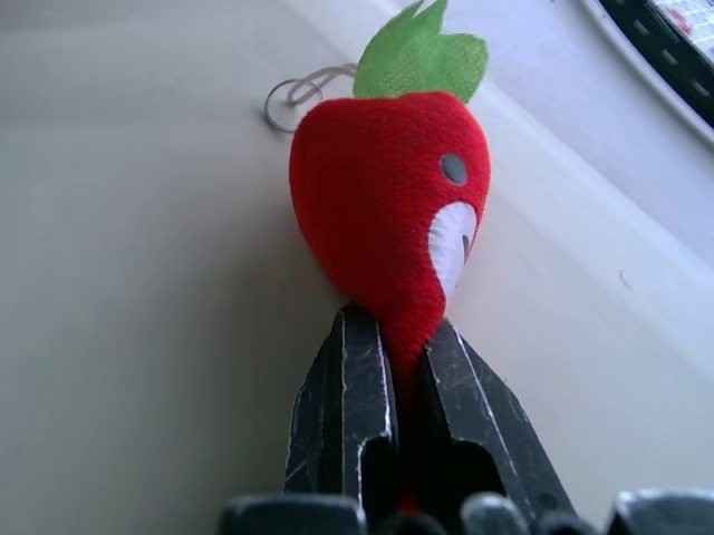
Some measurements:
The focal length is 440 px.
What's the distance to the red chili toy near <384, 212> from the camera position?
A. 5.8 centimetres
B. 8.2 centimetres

B. 8.2 centimetres

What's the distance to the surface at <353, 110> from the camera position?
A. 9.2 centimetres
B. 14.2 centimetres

A. 9.2 centimetres

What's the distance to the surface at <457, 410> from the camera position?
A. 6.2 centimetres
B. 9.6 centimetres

A. 6.2 centimetres

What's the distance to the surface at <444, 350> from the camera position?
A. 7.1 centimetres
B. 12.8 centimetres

A. 7.1 centimetres

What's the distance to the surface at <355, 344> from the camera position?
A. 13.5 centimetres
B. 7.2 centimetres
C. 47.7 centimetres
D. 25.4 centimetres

B. 7.2 centimetres

